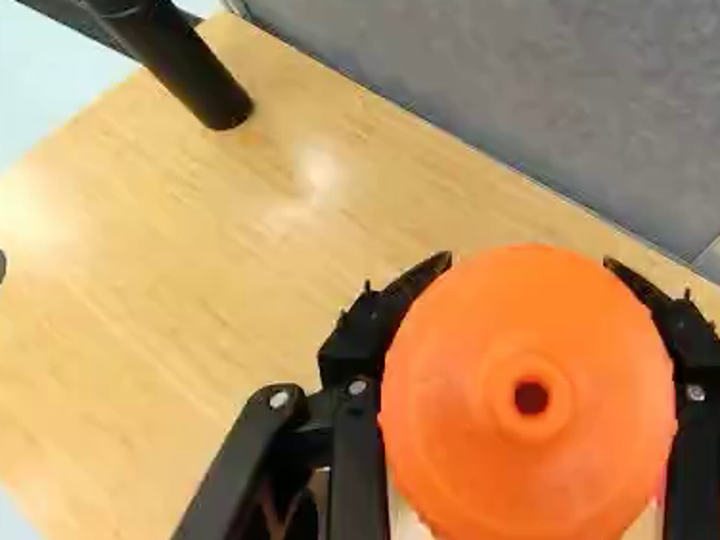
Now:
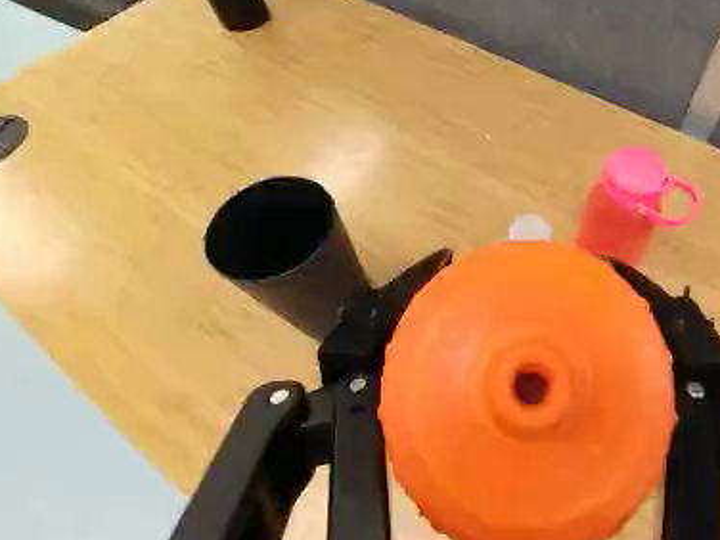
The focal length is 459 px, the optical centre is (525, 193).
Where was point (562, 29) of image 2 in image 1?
[570, 153]
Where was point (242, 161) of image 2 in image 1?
[229, 311]
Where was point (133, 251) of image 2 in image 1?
[124, 428]
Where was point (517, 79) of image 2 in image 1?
[521, 197]
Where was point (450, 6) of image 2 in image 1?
[449, 105]
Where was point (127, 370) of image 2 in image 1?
out of view
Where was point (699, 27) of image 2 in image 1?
out of view
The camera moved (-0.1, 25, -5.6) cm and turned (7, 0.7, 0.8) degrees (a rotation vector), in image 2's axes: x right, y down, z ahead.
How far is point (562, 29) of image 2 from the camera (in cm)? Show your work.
Match in image 1: (570, 153)
Lens distortion: small
With the camera's turn undone = (570, 153) rotated by (-7, -0.7, -0.8) degrees = (564, 209)
Disparity in y = 209 - 29 = 180 px
Pixels from centre = 209 - 193 = 16 px
Depth = (focal length * move down - pixels from centre * move ahead) / disparity = (459 * 25 - 16 * (-5.6)) / 180 = (11475 - (-89.6)) / 180 = 11564.6 / 180 = 64.2 cm
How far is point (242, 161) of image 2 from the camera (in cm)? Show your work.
Match in image 1: (229, 311)
Lens distortion: small
With the camera's turn undone = (229, 311) rotated by (-7, -0.7, -0.8) degrees = (211, 379)
Disparity in y = 379 - 161 = 218 px
Pixels from centre = 379 - 193 = 186 px
Depth = (focal length * move down - pixels from centre * move ahead) / disparity = (459 * 25 - 186 * (-5.6)) / 218 = (11475 - (-1041.6)) / 218 = 12516.6 / 218 = 57.4 cm
